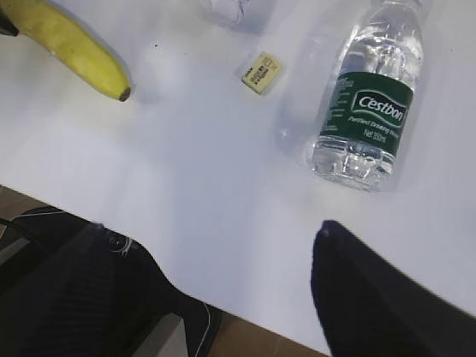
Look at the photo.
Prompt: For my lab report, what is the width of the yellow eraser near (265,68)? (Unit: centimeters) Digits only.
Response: 2.2

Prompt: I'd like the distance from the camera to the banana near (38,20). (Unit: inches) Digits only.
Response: 14.3

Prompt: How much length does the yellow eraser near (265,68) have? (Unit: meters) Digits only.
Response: 0.034

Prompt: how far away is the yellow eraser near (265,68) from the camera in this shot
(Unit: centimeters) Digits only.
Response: 37.1

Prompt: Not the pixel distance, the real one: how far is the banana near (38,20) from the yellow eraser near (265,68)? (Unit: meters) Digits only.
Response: 0.199

